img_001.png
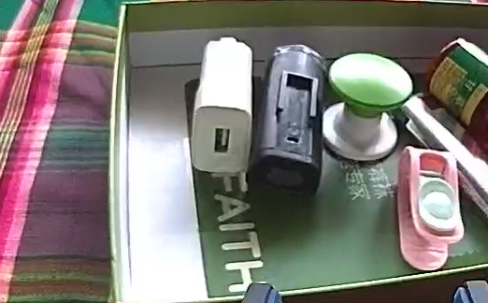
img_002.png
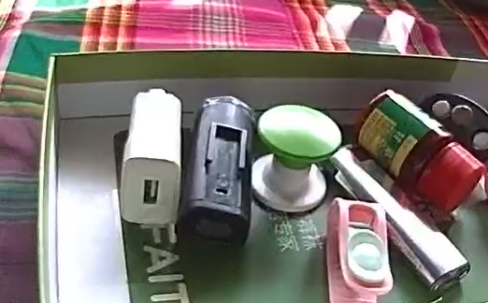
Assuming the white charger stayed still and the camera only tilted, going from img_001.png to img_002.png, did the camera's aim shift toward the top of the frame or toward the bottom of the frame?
toward the top of the frame

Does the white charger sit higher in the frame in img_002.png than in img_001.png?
no

